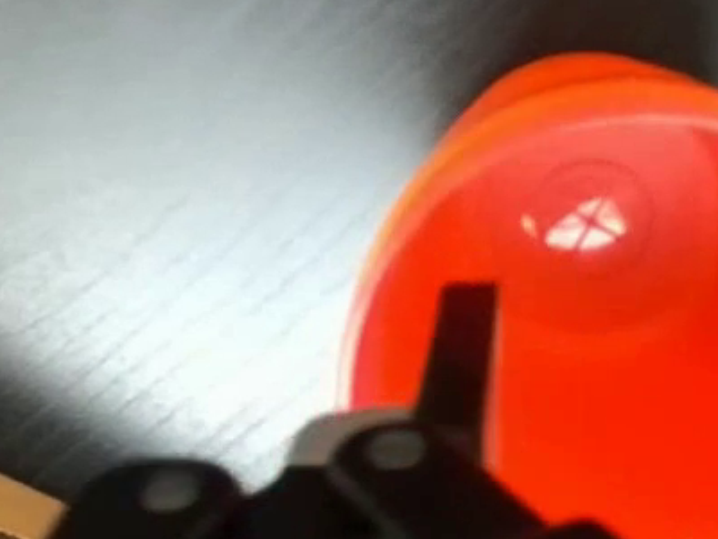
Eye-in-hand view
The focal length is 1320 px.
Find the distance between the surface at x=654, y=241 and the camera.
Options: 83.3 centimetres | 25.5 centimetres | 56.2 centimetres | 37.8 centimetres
25.5 centimetres
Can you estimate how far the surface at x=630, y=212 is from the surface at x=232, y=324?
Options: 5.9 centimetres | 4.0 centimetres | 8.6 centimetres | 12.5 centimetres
8.6 centimetres
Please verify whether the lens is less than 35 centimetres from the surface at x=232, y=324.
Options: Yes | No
Yes
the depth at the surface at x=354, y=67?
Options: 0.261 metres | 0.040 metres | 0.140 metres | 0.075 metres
0.261 metres
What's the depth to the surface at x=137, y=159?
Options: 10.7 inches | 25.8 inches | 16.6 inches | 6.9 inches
10.7 inches
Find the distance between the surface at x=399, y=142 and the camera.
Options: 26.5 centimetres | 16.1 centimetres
26.5 centimetres
